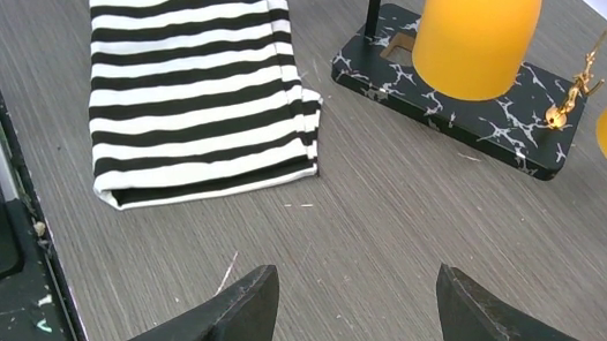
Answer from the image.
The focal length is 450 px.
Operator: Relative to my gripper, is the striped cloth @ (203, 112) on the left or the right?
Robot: Left.
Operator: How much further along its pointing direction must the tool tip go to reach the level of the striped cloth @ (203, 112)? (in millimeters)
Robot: 283 mm.
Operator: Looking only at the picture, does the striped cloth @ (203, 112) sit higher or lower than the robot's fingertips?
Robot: Higher.
